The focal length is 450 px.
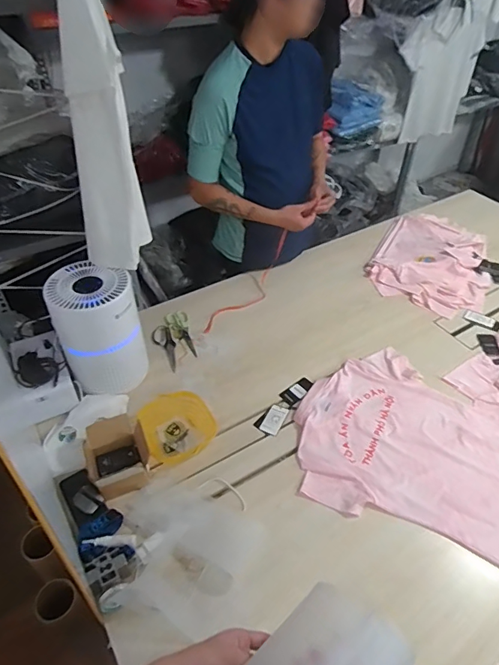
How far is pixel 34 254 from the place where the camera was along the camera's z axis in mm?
1125

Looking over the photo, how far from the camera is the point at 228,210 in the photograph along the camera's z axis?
1395 millimetres

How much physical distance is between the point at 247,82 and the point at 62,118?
52.9 centimetres

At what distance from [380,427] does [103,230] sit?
832mm

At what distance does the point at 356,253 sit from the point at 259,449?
934 mm

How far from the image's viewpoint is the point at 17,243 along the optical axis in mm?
1090

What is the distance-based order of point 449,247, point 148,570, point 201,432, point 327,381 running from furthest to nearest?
point 449,247 > point 327,381 > point 201,432 > point 148,570

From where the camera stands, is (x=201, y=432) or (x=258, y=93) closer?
(x=201, y=432)

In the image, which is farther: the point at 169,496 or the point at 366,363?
the point at 366,363

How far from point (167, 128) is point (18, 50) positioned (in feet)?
2.482

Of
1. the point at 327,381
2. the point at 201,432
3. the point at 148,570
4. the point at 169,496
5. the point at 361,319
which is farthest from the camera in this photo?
the point at 361,319

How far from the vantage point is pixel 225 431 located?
3.674ft

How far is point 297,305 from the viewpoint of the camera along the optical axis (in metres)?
1.475

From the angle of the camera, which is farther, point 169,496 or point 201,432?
point 201,432

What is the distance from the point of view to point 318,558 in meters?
0.908

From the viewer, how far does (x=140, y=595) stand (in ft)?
2.732

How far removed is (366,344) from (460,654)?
0.770 metres

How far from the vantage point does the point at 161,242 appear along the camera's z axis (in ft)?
8.378

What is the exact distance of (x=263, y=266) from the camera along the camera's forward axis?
1574mm

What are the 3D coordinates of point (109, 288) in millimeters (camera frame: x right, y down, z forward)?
(-318, -100, 1019)

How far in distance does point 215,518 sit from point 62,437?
16.52 inches

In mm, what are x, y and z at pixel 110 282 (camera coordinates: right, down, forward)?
(-318, -115, 1027)

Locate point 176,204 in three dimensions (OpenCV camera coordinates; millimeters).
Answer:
(-400, -703, 2463)
